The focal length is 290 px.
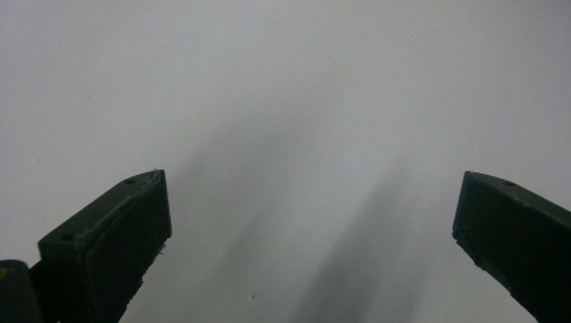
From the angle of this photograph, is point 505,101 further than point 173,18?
No

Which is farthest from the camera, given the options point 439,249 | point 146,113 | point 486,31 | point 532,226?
point 486,31

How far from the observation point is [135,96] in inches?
6.47

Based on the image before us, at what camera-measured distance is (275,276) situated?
12.5cm

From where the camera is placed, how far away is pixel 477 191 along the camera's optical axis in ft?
0.27

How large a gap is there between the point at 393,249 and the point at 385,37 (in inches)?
5.16

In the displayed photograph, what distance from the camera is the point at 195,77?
17.0 cm

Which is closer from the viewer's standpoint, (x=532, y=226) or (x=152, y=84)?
(x=532, y=226)

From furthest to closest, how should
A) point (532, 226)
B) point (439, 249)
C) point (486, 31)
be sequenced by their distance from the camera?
point (486, 31)
point (439, 249)
point (532, 226)

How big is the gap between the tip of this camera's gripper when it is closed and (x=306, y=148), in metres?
0.04

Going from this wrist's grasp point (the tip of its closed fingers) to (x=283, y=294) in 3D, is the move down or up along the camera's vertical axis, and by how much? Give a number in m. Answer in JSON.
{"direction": "down", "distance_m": 0.048}

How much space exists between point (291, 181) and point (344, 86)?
0.07 metres

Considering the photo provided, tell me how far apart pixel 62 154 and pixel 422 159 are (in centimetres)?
18.4

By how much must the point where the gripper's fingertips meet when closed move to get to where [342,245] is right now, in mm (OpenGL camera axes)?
(16, -30, -18)

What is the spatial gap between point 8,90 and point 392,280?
0.743 feet

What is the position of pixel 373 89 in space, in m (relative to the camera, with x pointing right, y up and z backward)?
(0.050, 0.041, -0.167)

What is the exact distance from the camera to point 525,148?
0.498ft

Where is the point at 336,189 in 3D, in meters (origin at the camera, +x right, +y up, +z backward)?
(0.024, -0.013, -0.142)

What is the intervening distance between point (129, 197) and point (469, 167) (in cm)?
15.2

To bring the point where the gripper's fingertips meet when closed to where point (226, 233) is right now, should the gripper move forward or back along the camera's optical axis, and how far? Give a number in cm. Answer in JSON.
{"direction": "forward", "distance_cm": 1.9}

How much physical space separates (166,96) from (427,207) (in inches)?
5.88

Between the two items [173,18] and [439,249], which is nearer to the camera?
[439,249]

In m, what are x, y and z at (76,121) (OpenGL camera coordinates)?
(-0.114, 0.022, -0.157)

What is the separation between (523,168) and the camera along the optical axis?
0.483 ft

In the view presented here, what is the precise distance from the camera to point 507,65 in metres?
0.17

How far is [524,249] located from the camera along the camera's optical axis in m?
0.07

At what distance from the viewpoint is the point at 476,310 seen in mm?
120
